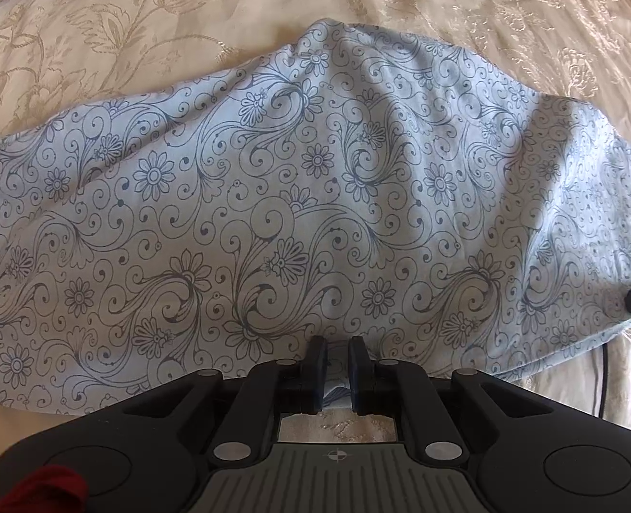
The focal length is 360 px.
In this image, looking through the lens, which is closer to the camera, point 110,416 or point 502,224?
point 110,416

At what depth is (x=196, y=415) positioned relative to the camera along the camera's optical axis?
7.4 cm

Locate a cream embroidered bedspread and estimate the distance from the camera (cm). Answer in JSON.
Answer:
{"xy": [102, 25], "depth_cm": 17.0}

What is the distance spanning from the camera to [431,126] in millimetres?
182

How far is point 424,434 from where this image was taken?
0.063 metres

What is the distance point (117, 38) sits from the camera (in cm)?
17.1

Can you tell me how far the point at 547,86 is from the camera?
8.73 inches

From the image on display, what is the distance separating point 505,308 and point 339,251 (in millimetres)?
87

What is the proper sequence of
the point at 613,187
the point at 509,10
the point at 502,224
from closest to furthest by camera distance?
the point at 502,224
the point at 613,187
the point at 509,10

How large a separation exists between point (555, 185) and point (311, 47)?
16.5 cm

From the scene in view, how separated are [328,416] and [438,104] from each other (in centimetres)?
17.3

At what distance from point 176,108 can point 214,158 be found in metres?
0.034

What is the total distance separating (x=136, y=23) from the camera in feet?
0.572

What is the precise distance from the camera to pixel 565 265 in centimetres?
17.0

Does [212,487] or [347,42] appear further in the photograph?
[347,42]

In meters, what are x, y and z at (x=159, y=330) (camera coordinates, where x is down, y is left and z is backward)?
(0.031, 0.068, -0.143)

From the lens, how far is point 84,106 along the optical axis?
13.8 cm

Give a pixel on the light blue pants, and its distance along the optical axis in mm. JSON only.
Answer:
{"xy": [294, 194], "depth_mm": 162}

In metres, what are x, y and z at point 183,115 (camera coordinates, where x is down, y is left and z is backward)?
(-0.069, 0.066, -0.160)
